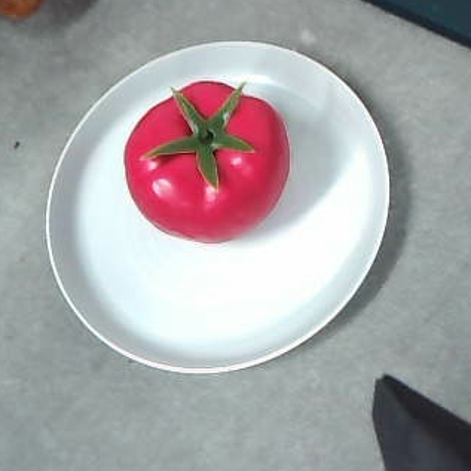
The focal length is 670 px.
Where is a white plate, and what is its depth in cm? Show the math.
Pixel: (137, 284)
Edge pixels: (92, 331), (341, 82)
Apparent size = √((341 − 92)² + (331 − 82)²) = 352 px
True size ≈ 18.5 cm
Distance from the camera = focal length × true size ÷ apparent size = 670 × 18.5 ÷ 352 = 35.2 cm
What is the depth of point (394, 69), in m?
0.361
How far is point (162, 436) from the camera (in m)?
0.341
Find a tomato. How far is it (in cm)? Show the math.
Pixel: (207, 158)
Edge pixels: (125, 161), (288, 161)
Apparent size = 288 − 125 = 163 px
True size ≈ 7.9 cm
Distance from the camera = focal length × true size ÷ apparent size = 670 × 7.9 ÷ 163 = 32.5 cm
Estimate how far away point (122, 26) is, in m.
0.428
